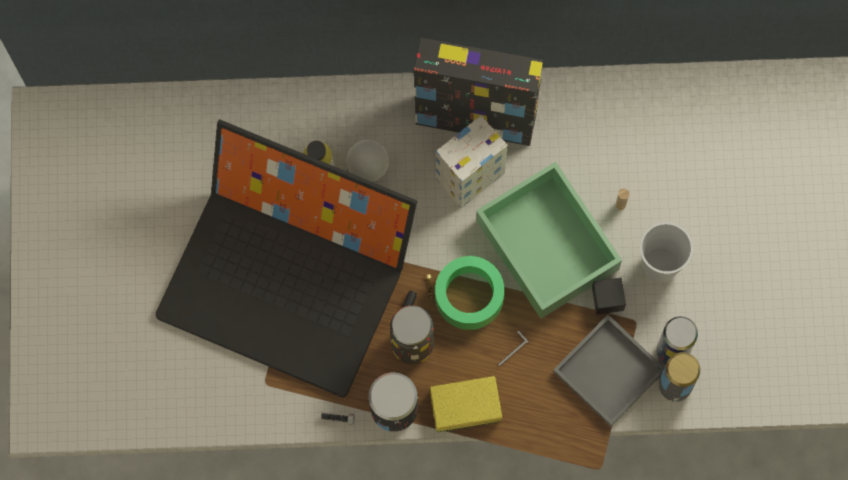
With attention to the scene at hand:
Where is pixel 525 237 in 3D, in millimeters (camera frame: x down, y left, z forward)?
(-4, -162, 3913)

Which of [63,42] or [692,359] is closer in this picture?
[692,359]

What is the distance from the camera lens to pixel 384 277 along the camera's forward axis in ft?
12.76

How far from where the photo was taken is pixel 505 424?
3842 mm

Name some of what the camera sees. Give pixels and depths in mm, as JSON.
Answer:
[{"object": "ball", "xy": [367, 160], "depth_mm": 3882}, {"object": "can", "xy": [679, 377], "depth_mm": 3722}]

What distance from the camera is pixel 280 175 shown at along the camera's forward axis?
12.477 feet

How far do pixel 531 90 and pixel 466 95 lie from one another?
0.409 feet

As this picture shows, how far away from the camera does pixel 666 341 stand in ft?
12.27

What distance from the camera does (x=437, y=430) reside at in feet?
12.55

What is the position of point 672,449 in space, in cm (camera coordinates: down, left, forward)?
(39.9, -47.4, 468.7)

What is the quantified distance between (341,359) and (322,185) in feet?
0.93

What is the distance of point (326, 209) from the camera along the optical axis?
3829 millimetres

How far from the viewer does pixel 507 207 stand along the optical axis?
3.93m

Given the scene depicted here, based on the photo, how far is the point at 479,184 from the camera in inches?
152.65

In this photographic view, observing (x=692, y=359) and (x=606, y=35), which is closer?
(x=692, y=359)

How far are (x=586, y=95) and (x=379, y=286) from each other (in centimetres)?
46.2

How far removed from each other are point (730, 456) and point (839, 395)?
0.85 m

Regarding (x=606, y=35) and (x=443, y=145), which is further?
(x=606, y=35)
